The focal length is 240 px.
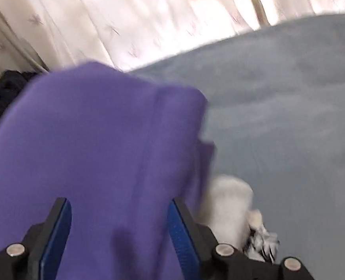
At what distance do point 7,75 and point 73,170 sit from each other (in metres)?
1.077

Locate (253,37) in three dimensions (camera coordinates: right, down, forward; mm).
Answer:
(304, -356, 780)

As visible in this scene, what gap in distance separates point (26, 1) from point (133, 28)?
0.520 metres

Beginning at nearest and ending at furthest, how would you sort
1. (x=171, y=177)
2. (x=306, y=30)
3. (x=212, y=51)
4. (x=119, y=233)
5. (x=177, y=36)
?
(x=119, y=233) < (x=171, y=177) < (x=306, y=30) < (x=212, y=51) < (x=177, y=36)

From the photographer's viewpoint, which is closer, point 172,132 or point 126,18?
point 172,132

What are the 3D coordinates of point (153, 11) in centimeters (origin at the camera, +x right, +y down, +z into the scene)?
(-5.2, -51.4, 87.7)

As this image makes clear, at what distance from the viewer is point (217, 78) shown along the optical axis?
0.690 metres

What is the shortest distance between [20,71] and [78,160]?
1.221 m

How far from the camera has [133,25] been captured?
921 mm

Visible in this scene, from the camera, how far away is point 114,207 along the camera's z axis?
166 millimetres

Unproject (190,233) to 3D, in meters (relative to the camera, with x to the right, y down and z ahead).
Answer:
(0.008, 0.037, 0.092)

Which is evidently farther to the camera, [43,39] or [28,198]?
[43,39]

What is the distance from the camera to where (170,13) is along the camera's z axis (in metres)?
0.882

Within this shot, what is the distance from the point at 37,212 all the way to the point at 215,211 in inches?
5.88

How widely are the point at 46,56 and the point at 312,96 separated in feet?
3.624

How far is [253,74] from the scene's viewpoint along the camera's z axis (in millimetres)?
635

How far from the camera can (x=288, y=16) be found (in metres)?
0.830

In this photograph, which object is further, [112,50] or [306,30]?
[112,50]

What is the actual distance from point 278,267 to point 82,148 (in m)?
0.168

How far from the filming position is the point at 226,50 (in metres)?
0.789

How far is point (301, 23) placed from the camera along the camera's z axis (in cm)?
70.0

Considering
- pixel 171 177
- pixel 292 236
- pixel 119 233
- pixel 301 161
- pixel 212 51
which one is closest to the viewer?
pixel 119 233

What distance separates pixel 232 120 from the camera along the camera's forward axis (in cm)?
54.4
